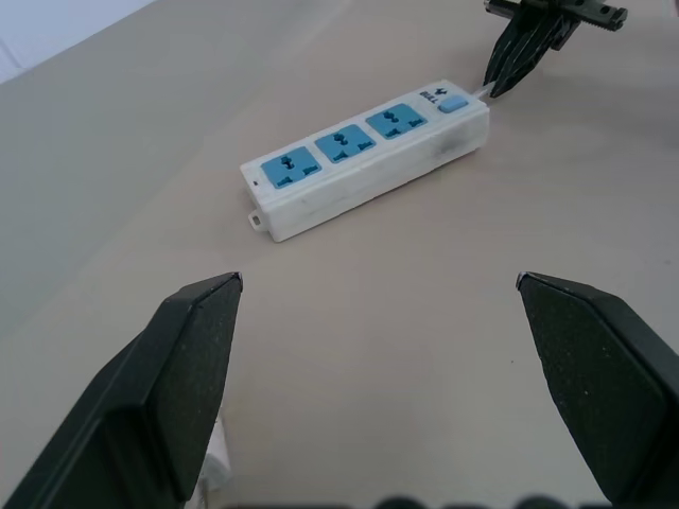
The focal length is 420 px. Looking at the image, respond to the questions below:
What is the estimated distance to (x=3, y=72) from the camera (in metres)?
0.520

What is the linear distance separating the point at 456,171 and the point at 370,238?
0.088 meters

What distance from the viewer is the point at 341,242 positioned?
0.882ft

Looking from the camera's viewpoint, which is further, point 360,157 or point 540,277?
point 360,157

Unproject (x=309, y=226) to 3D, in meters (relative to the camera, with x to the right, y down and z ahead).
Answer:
(-0.020, -0.020, 0.278)

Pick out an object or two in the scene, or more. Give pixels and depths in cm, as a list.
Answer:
- white charger [218,467]: 18.0 cm

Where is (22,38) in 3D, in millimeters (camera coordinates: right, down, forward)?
(-408, -283, 532)

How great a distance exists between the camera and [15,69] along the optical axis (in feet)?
1.743

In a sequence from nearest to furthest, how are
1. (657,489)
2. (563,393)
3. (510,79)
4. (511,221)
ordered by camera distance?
(657,489) → (563,393) → (511,221) → (510,79)

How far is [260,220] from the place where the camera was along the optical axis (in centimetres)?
27.2

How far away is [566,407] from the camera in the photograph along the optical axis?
0.082 metres

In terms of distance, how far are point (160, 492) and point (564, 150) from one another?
1.063 feet

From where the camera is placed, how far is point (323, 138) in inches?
11.52

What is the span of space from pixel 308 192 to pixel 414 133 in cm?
8.5

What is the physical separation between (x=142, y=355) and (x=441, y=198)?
0.815ft

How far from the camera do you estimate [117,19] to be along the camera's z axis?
645mm

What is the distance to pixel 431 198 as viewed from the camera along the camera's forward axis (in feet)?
0.937

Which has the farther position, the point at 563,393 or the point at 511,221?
the point at 511,221
